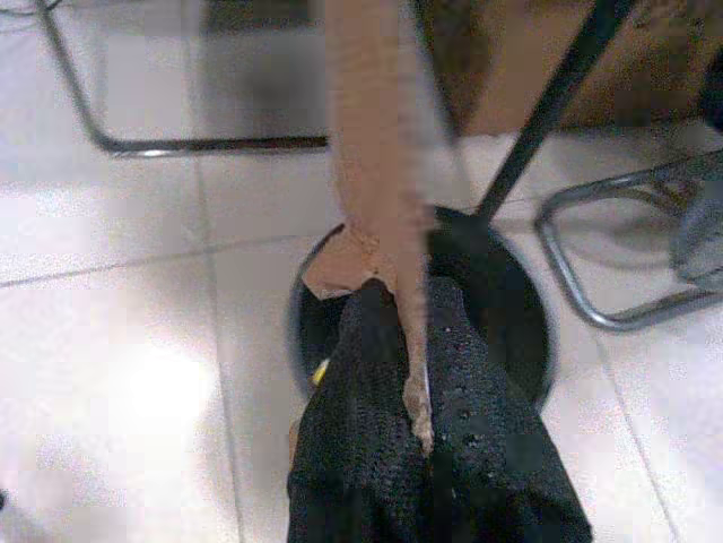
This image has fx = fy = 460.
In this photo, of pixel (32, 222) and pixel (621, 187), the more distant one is pixel (621, 187).
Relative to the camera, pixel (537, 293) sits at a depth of 46.2 cm.
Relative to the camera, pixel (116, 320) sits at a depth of 65.7 cm.
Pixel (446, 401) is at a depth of 6.1 cm.
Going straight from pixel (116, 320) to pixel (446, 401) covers 70.3 cm.
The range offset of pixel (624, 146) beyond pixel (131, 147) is 11.9 cm.
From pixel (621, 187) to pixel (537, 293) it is 48.3 cm.
